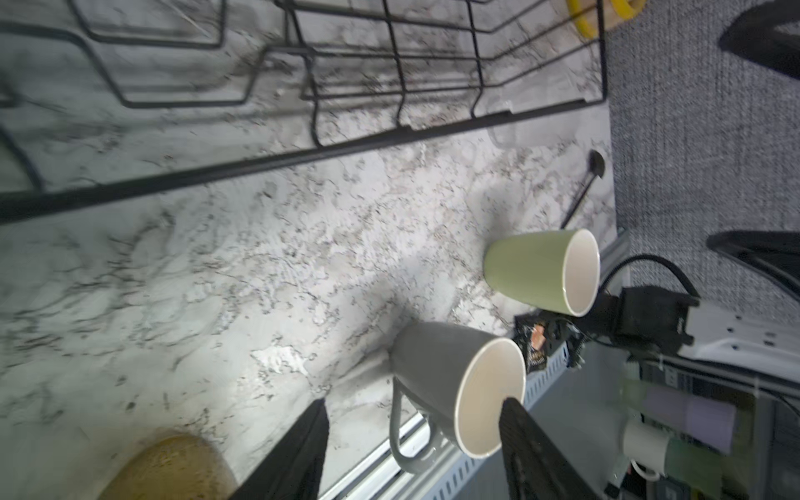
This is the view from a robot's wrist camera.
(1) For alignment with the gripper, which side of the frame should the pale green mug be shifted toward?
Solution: left
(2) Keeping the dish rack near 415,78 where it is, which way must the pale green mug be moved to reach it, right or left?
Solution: left
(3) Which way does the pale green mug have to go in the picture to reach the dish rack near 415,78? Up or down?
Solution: up
